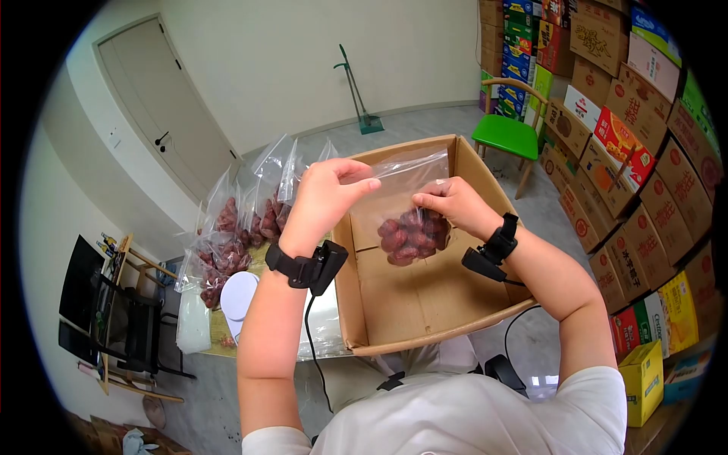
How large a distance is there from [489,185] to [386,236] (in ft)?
0.824

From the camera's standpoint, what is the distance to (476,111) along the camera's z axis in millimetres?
2053

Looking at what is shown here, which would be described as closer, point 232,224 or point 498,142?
point 232,224

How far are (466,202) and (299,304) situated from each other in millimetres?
249

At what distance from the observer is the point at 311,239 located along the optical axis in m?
0.232

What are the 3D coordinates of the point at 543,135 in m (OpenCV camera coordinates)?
(1.316, -0.798, 1.364)

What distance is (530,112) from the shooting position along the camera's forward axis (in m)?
1.434

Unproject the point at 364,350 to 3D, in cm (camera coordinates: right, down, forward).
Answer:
(-1.7, 16.1, 30.0)

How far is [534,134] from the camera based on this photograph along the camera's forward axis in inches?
40.75

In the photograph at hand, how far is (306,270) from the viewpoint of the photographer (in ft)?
0.776

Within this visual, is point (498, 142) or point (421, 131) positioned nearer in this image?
point (498, 142)

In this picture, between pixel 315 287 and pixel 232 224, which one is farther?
pixel 232 224

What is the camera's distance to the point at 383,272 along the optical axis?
1.663 feet

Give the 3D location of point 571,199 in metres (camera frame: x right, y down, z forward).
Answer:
(1.339, -0.256, 1.165)

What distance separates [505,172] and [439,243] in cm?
157.2

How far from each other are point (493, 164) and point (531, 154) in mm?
627

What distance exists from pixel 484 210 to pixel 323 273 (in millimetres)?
224

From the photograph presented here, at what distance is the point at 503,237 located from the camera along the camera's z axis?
0.275 metres

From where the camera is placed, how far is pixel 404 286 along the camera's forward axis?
48.4cm

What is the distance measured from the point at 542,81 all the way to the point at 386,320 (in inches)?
74.25

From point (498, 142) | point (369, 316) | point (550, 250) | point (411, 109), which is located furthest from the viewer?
point (411, 109)

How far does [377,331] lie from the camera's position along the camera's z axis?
45.2 centimetres

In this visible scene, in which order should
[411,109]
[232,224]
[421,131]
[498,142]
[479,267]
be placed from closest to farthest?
[479,267] < [232,224] < [498,142] < [421,131] < [411,109]
